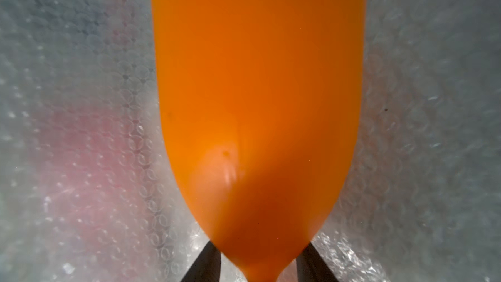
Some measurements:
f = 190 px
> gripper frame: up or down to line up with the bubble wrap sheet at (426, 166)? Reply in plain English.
To aim directly at the bubble wrap sheet at (426, 166), the end effector must shift, in its own frame, up.
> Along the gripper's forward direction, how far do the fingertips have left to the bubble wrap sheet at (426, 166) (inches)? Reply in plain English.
Along where the gripper points, the separation between its tips and the bubble wrap sheet at (426, 166) is 0.5 inches.
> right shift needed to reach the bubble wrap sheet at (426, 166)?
yes
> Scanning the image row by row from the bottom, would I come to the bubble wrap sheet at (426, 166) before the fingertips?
No.
